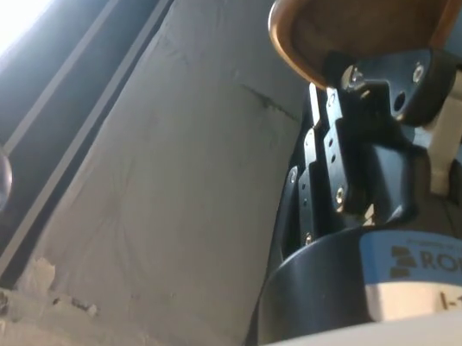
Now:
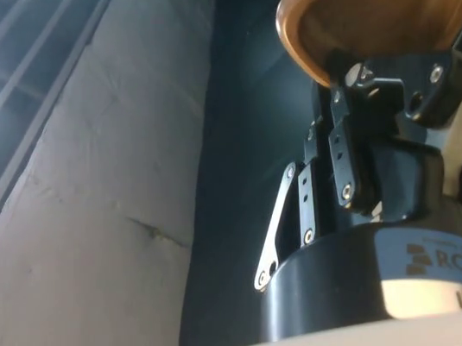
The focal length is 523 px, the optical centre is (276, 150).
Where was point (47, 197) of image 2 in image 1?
[176, 57]
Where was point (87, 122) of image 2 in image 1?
out of view
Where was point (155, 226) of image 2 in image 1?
[269, 97]
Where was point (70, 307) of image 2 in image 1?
[188, 155]
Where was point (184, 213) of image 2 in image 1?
[298, 89]
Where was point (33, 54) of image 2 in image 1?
out of view
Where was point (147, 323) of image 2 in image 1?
[252, 181]
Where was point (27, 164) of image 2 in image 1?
[160, 25]
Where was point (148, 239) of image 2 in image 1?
[261, 108]
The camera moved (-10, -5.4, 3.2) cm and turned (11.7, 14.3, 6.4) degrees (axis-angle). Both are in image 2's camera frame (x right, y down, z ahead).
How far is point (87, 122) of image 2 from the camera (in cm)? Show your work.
Same point in image 1: out of view, so can't triangulate
Estimated depth ~ 256.7 cm
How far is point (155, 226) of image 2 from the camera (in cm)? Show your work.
Same point in image 1: (269, 97)
Lens distortion: small
Corrected for the turn = (269, 97) rotated by (-11.7, -14.3, -6.4) degrees = (135, 213)
Disparity in x = 135 - 155 = -20 px
Pixels from centre = 135 - 276 = -141 px
Depth = (focal length * move right - pixels from centre * move ahead) / disparity = (523 * (-10) - (-141) * 3.2) / (-20) = (-5230 - (-451.2)) / (-20) = -4778.8 / (-20) = 238.9 cm
